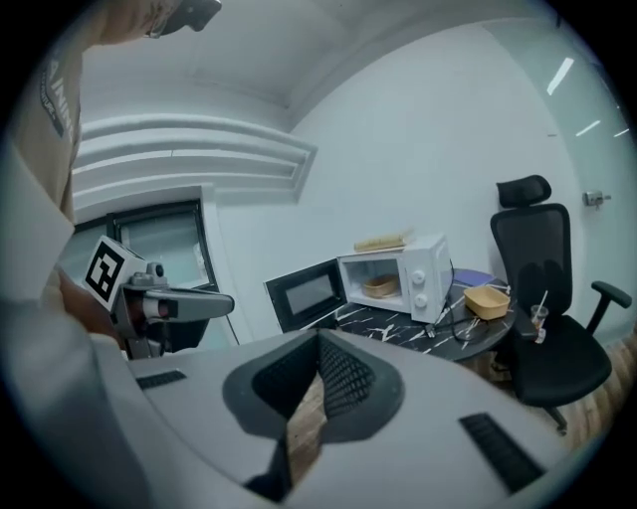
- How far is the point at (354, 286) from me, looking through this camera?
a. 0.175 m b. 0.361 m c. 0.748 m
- c
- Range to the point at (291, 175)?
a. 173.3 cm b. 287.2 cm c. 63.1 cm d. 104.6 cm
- a
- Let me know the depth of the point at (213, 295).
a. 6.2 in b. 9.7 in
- a
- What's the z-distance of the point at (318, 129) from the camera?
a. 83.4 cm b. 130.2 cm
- b
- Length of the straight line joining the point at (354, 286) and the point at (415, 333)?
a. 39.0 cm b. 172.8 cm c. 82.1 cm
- a
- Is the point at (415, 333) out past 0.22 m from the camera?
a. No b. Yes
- b
